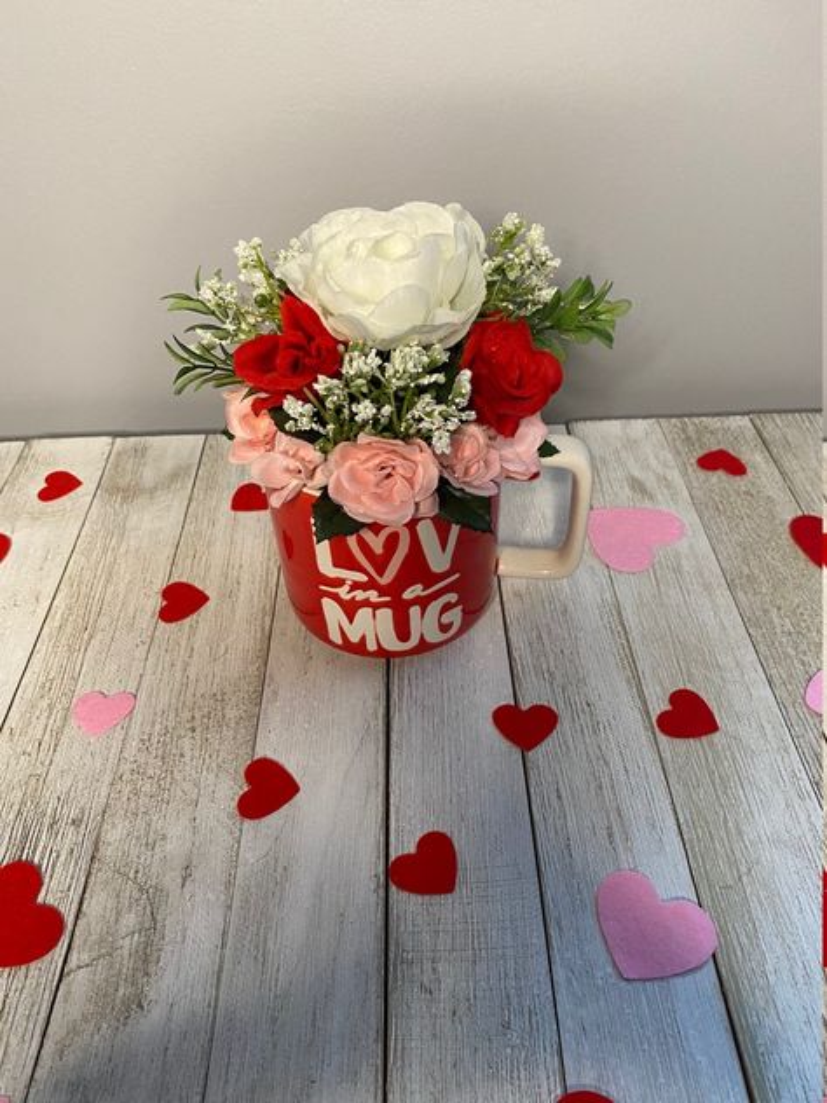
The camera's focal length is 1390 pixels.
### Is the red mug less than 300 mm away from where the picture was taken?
No

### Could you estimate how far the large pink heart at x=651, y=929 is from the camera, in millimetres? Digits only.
525

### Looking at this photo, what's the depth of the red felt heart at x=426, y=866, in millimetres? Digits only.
546

